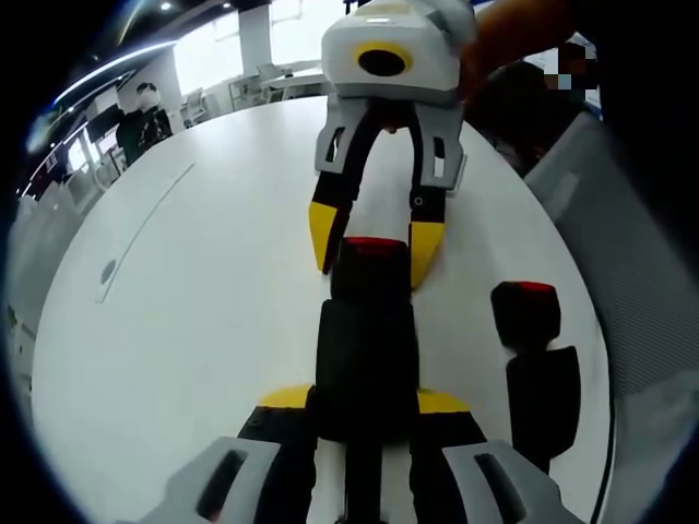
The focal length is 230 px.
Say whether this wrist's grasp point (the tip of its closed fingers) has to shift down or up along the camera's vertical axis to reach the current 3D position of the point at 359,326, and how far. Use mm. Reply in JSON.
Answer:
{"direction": "up", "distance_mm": 35}

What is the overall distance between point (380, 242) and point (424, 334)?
67mm

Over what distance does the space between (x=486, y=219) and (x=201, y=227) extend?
0.30m

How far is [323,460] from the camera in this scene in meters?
0.10

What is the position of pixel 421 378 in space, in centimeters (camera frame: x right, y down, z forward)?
(3.7, 6.1, 13.0)

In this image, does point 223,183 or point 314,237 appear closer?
point 314,237

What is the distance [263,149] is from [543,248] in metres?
0.41

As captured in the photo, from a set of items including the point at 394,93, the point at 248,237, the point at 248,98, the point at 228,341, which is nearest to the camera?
the point at 394,93

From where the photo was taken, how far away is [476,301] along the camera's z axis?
159 millimetres

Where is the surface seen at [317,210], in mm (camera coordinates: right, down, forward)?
(-29, -46, 149)

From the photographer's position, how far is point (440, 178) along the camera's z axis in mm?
129

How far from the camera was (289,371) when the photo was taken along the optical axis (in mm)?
131

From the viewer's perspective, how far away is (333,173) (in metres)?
0.14

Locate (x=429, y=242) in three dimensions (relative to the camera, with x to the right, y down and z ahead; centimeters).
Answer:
(4.4, -2.3, 14.1)

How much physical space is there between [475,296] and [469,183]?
165mm

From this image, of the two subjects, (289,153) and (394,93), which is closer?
(394,93)

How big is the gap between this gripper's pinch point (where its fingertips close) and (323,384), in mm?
27

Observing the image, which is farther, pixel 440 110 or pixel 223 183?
pixel 223 183

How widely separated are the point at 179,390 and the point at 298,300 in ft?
0.39

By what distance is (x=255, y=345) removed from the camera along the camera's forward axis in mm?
139

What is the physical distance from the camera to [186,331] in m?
0.14

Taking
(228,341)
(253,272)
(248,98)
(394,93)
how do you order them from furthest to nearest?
(248,98), (253,272), (228,341), (394,93)

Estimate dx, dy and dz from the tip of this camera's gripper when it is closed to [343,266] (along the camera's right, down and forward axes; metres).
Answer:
(-0.014, -0.066, 0.027)

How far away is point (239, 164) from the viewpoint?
281 mm

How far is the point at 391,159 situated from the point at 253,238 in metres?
0.20

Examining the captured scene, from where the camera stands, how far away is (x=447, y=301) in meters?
0.16

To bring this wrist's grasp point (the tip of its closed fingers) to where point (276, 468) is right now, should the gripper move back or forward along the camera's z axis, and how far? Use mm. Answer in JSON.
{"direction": "back", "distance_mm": 71}
